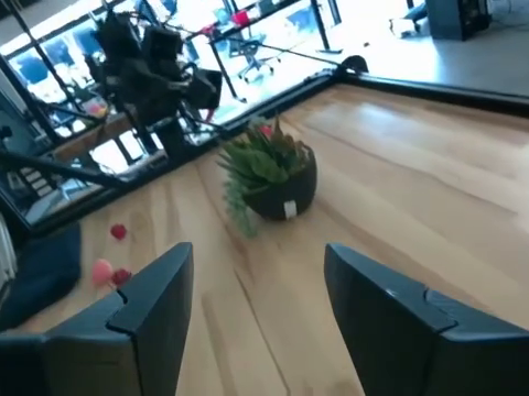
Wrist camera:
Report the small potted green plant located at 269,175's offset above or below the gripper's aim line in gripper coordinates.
Move the gripper 2.1 in down.
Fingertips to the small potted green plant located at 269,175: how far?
Around 10.6 in, I'd say.
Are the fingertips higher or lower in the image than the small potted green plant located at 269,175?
In the image, the fingertips appear lower than the small potted green plant located at 269,175.
